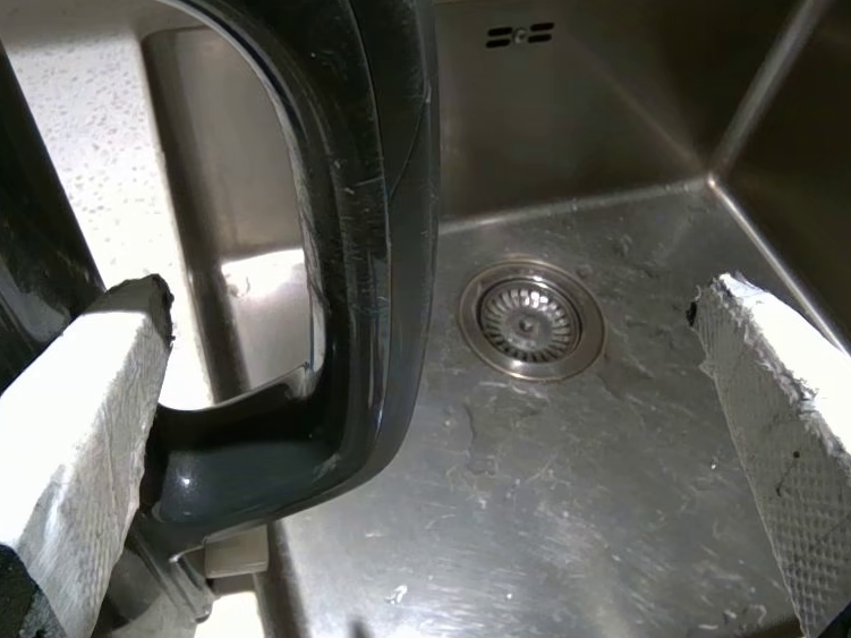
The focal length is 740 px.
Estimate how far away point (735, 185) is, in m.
0.67
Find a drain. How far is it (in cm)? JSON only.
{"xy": [529, 316], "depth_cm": 60.0}
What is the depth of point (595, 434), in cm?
54.4
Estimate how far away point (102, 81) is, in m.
0.38
